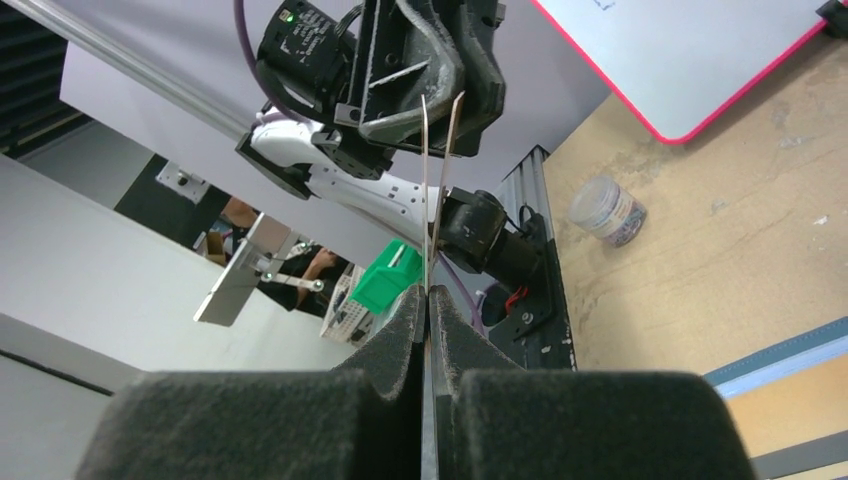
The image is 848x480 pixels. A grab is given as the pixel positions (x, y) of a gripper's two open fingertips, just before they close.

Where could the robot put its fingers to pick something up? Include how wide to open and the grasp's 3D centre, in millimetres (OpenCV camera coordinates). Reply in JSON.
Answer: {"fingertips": [[584, 242], [634, 182]], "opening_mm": 80, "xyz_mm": [187, -36, 460]}

